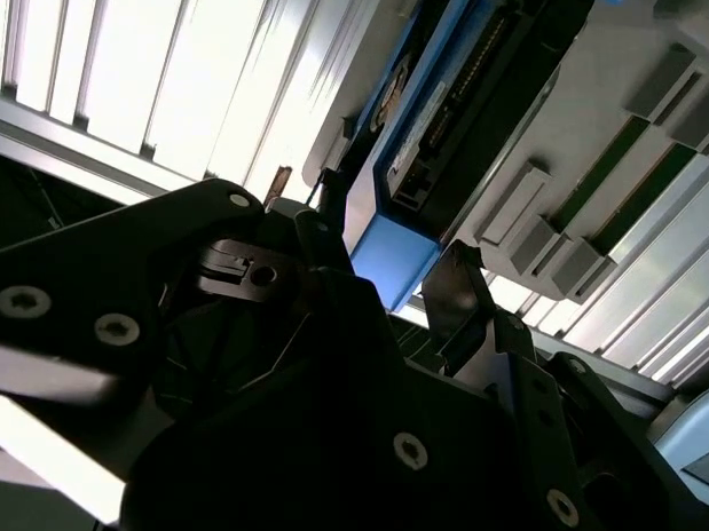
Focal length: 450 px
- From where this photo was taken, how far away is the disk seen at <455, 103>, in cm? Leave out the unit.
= 11.4
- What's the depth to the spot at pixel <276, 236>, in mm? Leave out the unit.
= 109
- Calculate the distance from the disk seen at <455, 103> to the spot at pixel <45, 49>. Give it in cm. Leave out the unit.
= 24.7
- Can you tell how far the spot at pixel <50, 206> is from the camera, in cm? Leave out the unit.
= 116.8
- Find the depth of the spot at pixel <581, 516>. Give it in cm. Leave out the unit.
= 6.7
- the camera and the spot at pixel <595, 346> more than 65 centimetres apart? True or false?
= false
